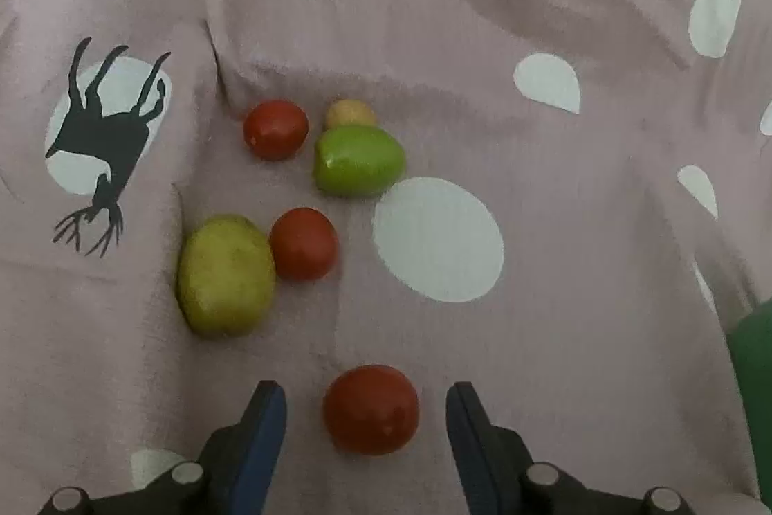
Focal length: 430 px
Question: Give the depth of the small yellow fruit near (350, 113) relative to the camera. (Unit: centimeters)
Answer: ~18.6 centimeters

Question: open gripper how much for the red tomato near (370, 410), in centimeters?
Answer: ~3.1 centimeters

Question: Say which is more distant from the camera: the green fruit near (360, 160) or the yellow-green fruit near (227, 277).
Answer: the green fruit

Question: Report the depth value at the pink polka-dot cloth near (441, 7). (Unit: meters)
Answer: ~0.231 meters

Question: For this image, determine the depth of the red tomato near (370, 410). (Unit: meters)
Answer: ~0.125 meters

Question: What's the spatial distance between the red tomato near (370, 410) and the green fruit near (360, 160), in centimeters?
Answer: ~10.1 centimeters

